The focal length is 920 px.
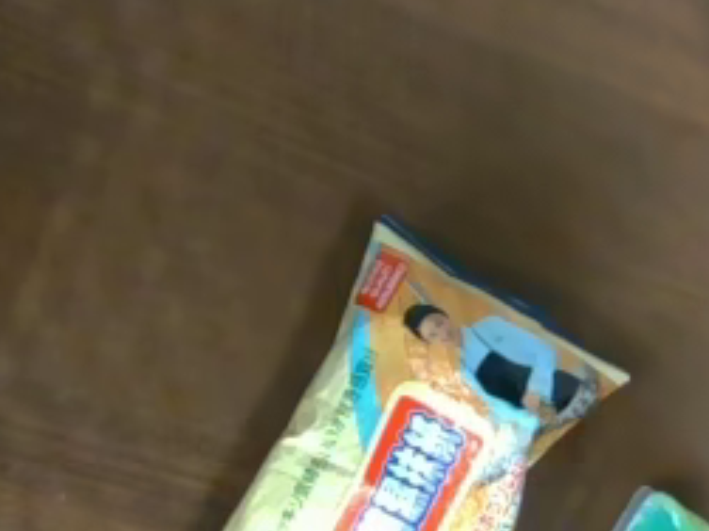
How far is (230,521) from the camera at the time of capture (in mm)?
405

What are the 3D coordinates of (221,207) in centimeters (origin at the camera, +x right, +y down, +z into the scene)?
(-6.2, -2.7, 44.6)

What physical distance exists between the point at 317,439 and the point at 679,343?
193mm

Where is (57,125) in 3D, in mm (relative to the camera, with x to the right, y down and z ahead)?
(-137, -64, 447)

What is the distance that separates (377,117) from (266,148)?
0.056m

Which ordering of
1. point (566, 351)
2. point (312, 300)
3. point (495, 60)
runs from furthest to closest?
point (495, 60) > point (312, 300) > point (566, 351)

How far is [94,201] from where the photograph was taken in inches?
17.37

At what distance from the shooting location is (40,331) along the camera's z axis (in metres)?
0.428

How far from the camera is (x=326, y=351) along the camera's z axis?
0.438 metres

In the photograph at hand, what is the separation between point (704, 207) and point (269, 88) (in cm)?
22.9

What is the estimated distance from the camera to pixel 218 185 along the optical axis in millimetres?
448

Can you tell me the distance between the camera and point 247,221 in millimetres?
446

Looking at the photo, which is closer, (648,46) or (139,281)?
(139,281)

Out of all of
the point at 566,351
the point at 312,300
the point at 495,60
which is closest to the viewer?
the point at 566,351

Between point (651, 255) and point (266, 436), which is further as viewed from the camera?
point (651, 255)

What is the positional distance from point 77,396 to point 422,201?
0.610ft

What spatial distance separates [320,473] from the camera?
39.4cm

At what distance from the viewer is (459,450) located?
0.397 metres

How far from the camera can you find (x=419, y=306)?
407 mm

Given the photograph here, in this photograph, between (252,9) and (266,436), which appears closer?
(266,436)

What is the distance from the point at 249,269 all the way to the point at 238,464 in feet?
0.300

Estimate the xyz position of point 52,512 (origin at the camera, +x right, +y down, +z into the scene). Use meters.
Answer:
(-0.135, 0.111, 0.414)

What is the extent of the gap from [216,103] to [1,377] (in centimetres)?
16.1
